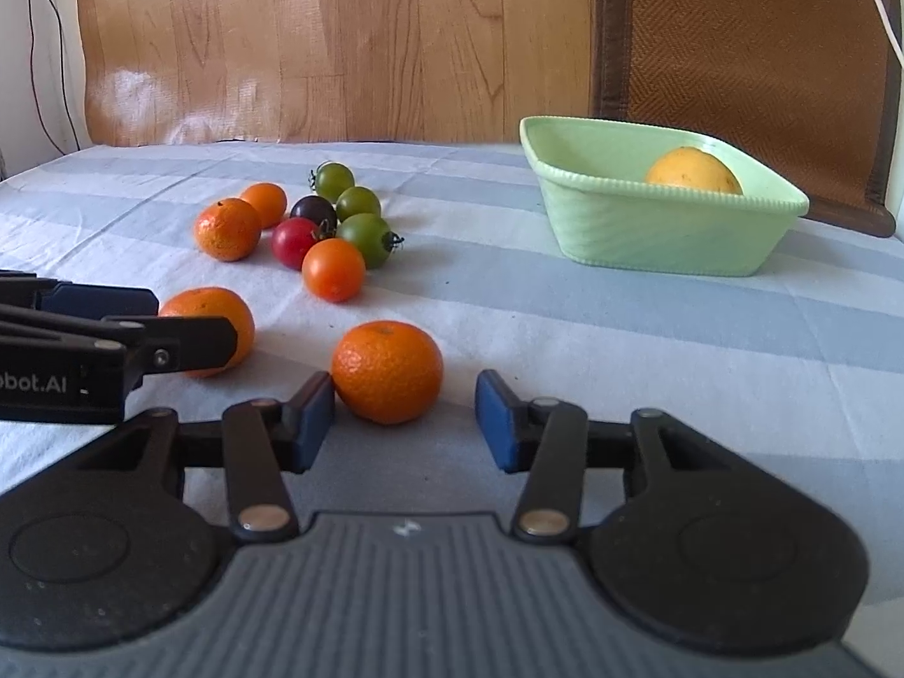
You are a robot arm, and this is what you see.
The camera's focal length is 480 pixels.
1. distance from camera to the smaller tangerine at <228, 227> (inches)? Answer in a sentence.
From where the picture was taken, the smaller tangerine at <228, 227> is about 9.8 inches away.
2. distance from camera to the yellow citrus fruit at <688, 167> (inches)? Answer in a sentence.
From where the picture was taken, the yellow citrus fruit at <688, 167> is about 8.4 inches away.
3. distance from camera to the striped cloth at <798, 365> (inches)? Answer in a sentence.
From where the picture was taken, the striped cloth at <798, 365> is about 6.2 inches away.
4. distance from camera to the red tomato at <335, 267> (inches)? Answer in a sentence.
From where the picture was taken, the red tomato at <335, 267> is about 8.4 inches away.
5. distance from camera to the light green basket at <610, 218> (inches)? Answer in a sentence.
From where the picture was taken, the light green basket at <610, 218> is about 8.6 inches away.
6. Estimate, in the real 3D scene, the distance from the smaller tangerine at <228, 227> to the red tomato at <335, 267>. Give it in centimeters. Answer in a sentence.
A string stretched from the smaller tangerine at <228, 227> to the red tomato at <335, 267> would measure 7.9 centimeters.
